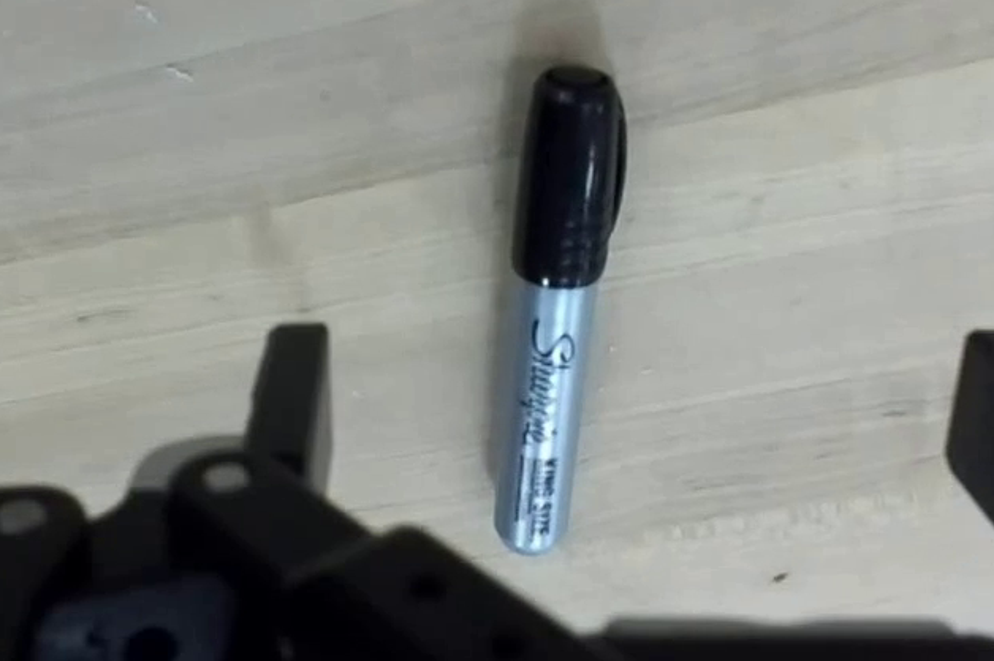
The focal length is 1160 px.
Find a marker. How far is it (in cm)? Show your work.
Position in the image: (556, 324)
Edges: (505, 304), (593, 314)
Size in the image = sqrt((593 - 505)**2 + (314 - 304)**2) = 89 px
Physical size ~ 2.2 cm
Distance from the camera = focal length * physical size / size in the image = 1160 * 2.2 / 89 = 28.7 cm
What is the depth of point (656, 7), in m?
0.265
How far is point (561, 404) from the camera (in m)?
0.299
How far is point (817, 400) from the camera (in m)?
0.318
